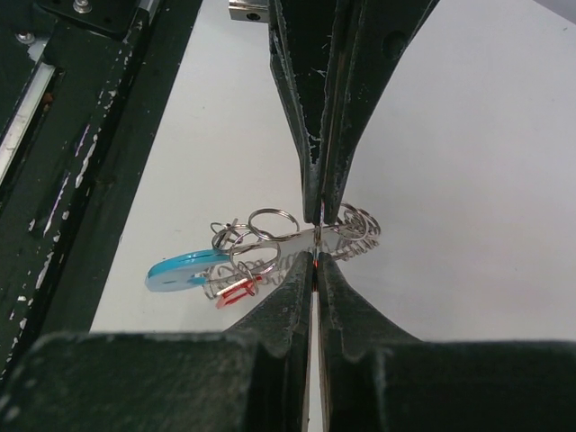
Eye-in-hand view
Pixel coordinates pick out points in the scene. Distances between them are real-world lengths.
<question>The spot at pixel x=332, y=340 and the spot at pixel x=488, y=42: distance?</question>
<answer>roughly 57.7 centimetres</answer>
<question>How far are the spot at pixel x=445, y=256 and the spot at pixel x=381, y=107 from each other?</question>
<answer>roughly 17.9 centimetres</answer>
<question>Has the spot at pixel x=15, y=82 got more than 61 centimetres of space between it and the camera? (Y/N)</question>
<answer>N</answer>
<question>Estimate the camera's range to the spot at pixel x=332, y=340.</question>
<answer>roughly 7.1 centimetres</answer>
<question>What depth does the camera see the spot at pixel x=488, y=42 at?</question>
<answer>roughly 50.9 centimetres</answer>
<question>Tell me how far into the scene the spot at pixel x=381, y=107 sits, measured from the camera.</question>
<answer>roughly 42.5 centimetres</answer>
